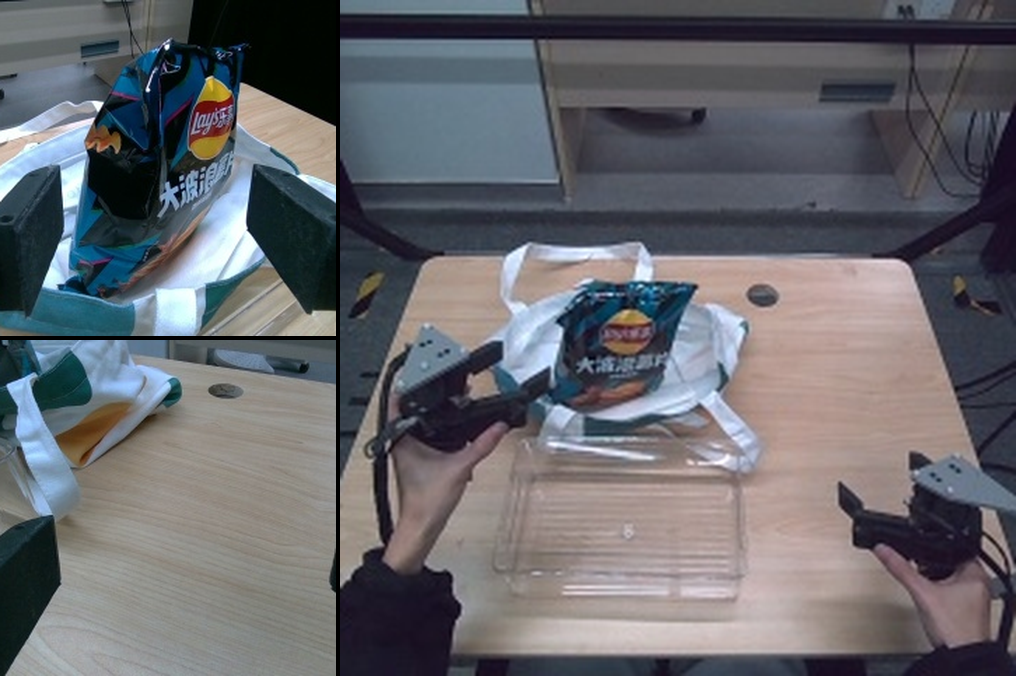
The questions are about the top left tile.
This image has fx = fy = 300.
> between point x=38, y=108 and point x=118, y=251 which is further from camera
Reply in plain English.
The farther one is point x=38, y=108.
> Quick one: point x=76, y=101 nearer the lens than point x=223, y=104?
no
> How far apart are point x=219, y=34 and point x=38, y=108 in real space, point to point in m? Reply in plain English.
Close to 1.03 metres.
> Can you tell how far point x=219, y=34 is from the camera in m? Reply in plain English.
Point x=219, y=34 sits about 1.44 metres away.
